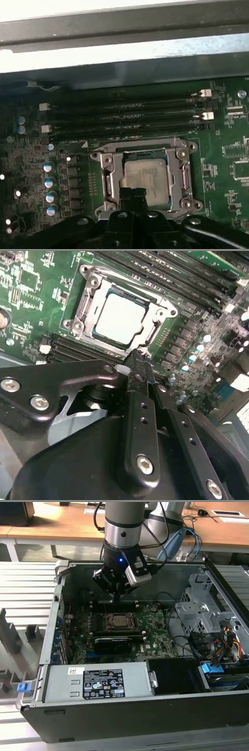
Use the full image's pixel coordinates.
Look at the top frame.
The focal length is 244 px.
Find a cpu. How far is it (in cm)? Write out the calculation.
Pixel: (152, 174)
Edges: (120, 183), (167, 181)
Apparent size = sqrt((167 - 120)**2 + (183 - 181)**2) = 47 px
True size ~ 4.4 cm
Distance = focal length * true size / apparent size = 244 * 4.4 / 47 = 22.8 cm
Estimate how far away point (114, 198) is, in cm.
22.3
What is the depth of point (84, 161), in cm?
23.5
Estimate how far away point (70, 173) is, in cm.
22.8
